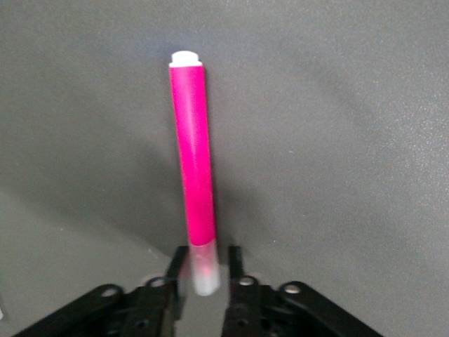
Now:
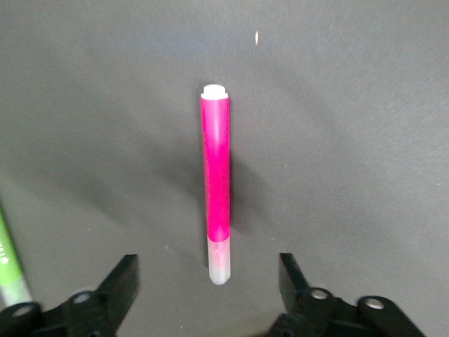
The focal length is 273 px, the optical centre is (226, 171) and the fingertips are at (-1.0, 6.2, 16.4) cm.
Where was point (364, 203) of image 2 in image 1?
[387, 198]
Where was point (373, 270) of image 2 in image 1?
[397, 281]
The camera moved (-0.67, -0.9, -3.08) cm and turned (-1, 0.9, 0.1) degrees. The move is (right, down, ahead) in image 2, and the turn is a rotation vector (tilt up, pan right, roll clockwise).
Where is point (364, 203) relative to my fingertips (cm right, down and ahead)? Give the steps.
Same point in image 1: (387, 198)
Lens distortion: small
Corrected for the turn = (387, 198) rotated by (1, -0.9, -0.1) degrees = (381, 193)
Disparity in x = 381 - 364 = 17 px
Pixels from centre = 381 - 226 = 155 px
Depth = (focal length · move right - pixels from centre · move ahead) / disparity = (273 · (-0.67) - 155 · (-3.08)) / 17 = (-182.91 - (-477.4)) / 17 = 294.49 / 17 = 17.3 cm
Right of the camera = (x - centre x) · depth / focal length = (364 - 226) · 17.3 / 273 = 8.7 cm
Down from the camera = (y - centre y) · depth / focal length = (203 - 171) · 17.3 / 273 = 2.0 cm
From the fingertips = (right, down, depth) - fingertips = (8.7, 2.0, 17.3) - (-1.0, 6.2, 16.4) = (9.7, -4.2, 0.9) cm
Would closing now pinch that exact spot? no
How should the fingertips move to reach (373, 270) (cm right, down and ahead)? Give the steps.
Same point in image 1: (397, 281)
Lens distortion: small
Corrected for the turn = (397, 281) rotated by (1, -0.9, -0.1) degrees = (390, 274)
Disparity in x = 390 - 373 = 17 px
Pixels from centre = 390 - 226 = 164 px
Depth = (focal length · move right - pixels from centre · move ahead) / disparity = (273 · (-0.67) - 164 · (-3.08)) / 17 = (-182.91 - (-505.12)) / 17 = 322.21 / 17 = 19.0 cm
Right of the camera = (x - centre x) · depth / focal length = (373 - 226) · 19.0 / 273 = 10.2 cm
Down from the camera = (y - centre y) · depth / focal length = (270 - 171) · 19.0 / 273 = 6.9 cm
From the fingertips = (right, down, depth) - fingertips = (10.2, 6.9, 19.0) - (-1.0, 6.2, 16.4) = (11.2, 0.7, 2.6) cm
Would closing now pinch that exact spot? no
